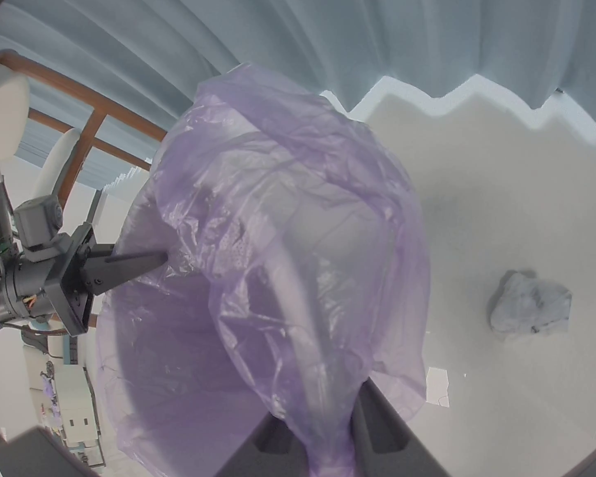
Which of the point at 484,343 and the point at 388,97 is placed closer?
the point at 484,343

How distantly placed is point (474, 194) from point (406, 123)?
20.3 centimetres

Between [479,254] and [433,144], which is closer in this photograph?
[479,254]

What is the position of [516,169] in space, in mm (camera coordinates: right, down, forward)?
(360, -131, 240)

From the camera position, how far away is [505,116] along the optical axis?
0.867 ft

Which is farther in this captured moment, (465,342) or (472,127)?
(472,127)

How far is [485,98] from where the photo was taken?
294 mm

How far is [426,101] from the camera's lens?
364mm

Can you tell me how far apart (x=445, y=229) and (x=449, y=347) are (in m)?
0.186

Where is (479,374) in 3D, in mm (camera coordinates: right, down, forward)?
(257, 193, 200)

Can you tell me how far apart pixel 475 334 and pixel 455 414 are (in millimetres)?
131

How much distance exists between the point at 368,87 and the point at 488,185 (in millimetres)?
327

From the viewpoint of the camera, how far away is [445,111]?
33.6cm

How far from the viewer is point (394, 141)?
379mm

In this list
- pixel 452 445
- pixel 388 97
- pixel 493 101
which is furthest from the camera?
pixel 388 97

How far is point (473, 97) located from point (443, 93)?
0.069m

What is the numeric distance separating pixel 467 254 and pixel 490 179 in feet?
0.462

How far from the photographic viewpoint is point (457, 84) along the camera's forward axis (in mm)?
300

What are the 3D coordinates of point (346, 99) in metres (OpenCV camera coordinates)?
(0.097, -0.308, 0.421)

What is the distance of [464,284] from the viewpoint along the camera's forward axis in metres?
0.252

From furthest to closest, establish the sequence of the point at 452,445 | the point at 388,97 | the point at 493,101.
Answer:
the point at 388,97
the point at 493,101
the point at 452,445

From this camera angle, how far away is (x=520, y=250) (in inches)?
8.42

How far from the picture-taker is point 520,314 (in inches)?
7.34
